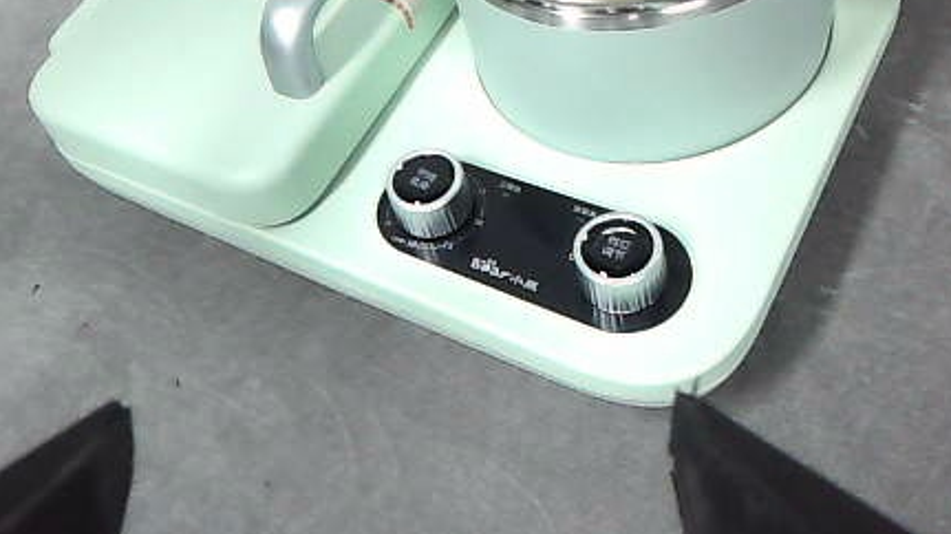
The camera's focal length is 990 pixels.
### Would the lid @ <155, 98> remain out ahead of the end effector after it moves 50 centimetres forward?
No

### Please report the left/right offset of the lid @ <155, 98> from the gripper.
Left 11 centimetres

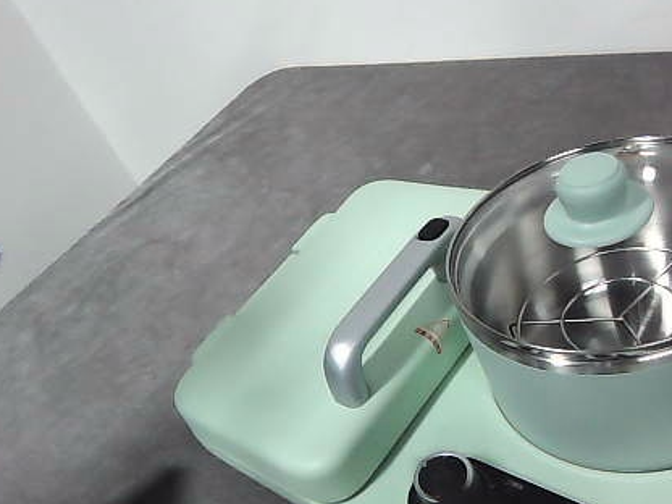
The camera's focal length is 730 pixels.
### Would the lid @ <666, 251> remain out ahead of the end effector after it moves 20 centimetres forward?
Yes

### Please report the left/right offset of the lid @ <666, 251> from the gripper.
Right 20 centimetres

